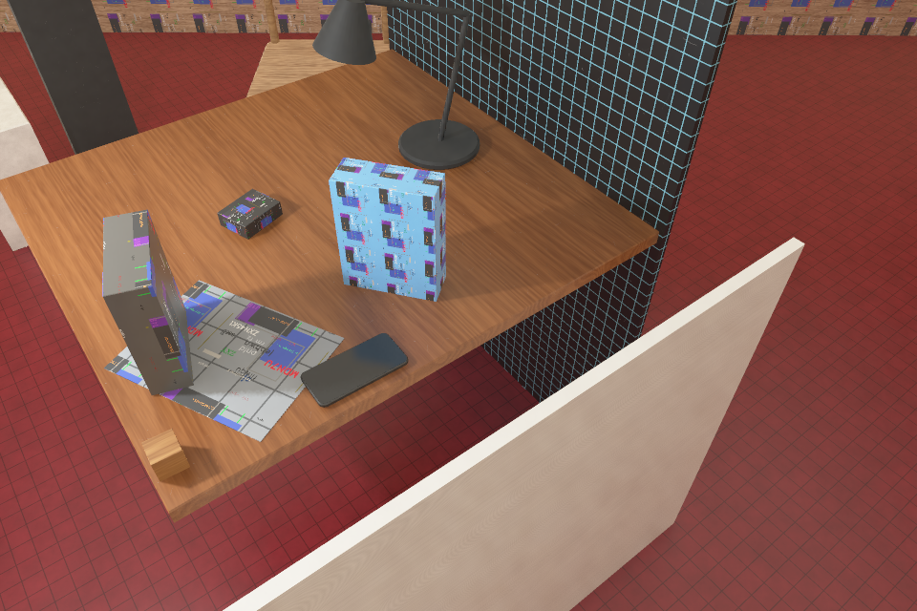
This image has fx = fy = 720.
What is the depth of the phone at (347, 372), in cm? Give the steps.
True size: about 14.7 cm
Edges: (309, 392), (398, 347)
Size in pixels = sqrt((398 - 309)^2 + (392 - 347)^2) = 100 px
Distance from the camera = focal length * true size / size in pixels = 720 * 14.7 / 100 = 105.8 cm
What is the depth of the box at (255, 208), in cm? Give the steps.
True size: about 9.5 cm
Edges: (228, 229), (271, 197)
Size in pixels = sqrt((271 - 228)^2 + (229 - 197)^2) = 54 px
Distance from the camera = focal length * true size / size in pixels = 720 * 9.5 / 54 = 126.7 cm
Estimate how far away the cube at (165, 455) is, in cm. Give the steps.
True size: about 5.5 cm
Edges: (156, 435), (174, 473)
Size in pixels = sqrt((174 - 156)^2 + (473 - 435)^2) = 42 px
Distance from the camera = focal length * true size / size in pixels = 720 * 5.5 / 42 = 94.3 cm
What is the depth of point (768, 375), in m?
2.038
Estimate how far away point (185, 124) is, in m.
1.529
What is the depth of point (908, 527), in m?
1.719
